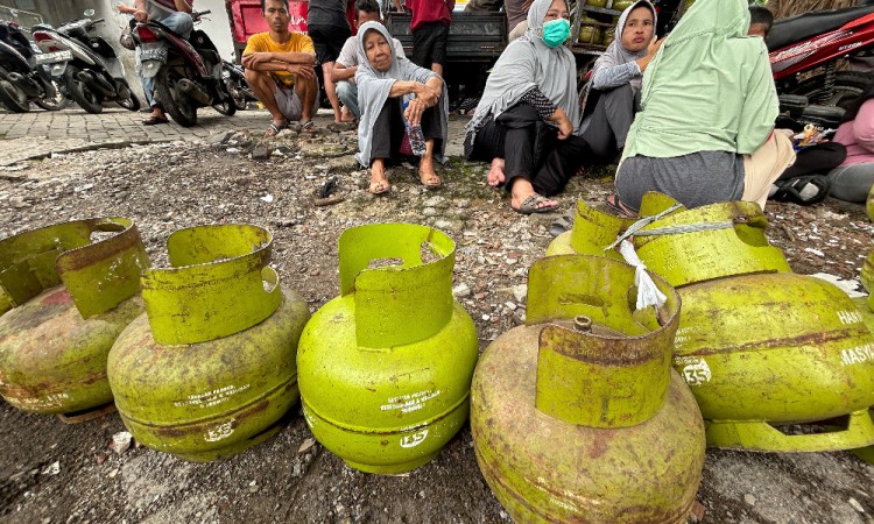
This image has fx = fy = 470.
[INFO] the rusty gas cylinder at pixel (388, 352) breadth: 28 centimetres
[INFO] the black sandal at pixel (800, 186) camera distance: 161 centimetres
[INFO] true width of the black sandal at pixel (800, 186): 10 centimetres
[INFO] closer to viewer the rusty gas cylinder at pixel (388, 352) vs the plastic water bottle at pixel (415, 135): the rusty gas cylinder
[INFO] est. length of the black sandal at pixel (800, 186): 21 centimetres
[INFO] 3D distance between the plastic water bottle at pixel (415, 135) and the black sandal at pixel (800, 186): 134 centimetres
